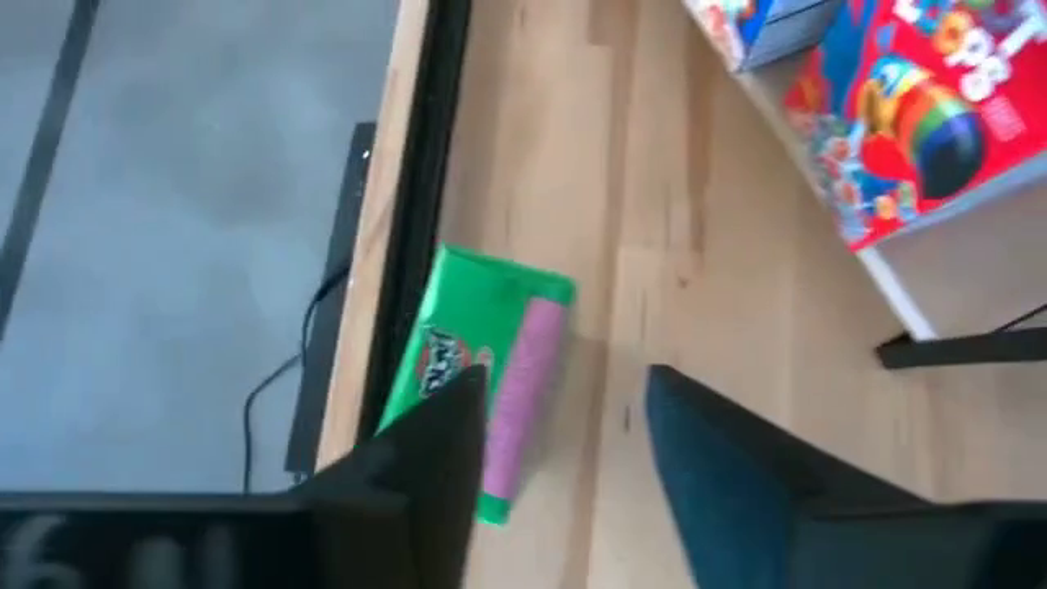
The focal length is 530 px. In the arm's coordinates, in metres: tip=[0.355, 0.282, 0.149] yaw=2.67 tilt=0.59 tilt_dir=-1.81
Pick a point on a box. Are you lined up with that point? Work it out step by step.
Box: at (918, 115)
Going straight down, the gripper lands at: (598, 408)
Offset right in the picture ≈ 0.108 m
Offset up in the picture ≈ 0.089 m
Picture right, in the arm's axes = (cos(yaw), sin(yaw)) = (cos(2.67), sin(2.67)) = (-0.891, 0.454)
Picture up, in the arm's axes = (-sin(yaw), cos(yaw)) = (-0.454, -0.891)
Move = offset right × picture right + offset up × picture up = 0.108 × (-0.891, 0.454) + 0.089 × (-0.454, -0.891) = (-0.137, -0.030) m
Goal = tip + move = (0.355, 0.282) + (-0.137, -0.030) = (0.218, 0.252) m
Distance to move = √((-0.137)² + (-0.030)²) = 0.140 m
Lined up (within 0.02 m)? 0.140 ≥ 0.02, so no
